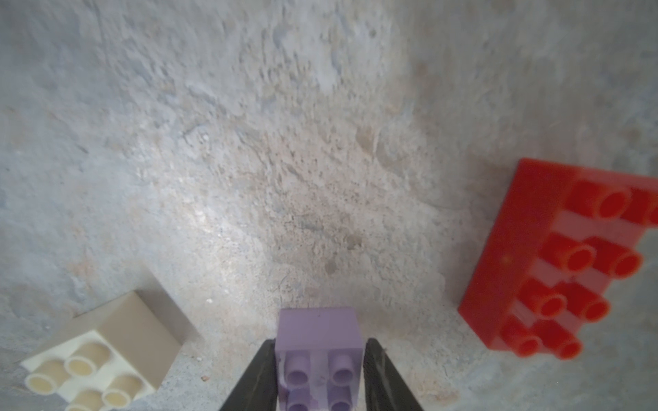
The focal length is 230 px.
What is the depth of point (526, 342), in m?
0.083
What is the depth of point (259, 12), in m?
0.064
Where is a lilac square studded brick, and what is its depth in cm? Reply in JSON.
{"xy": [318, 341], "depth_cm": 8.4}
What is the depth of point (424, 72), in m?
0.071
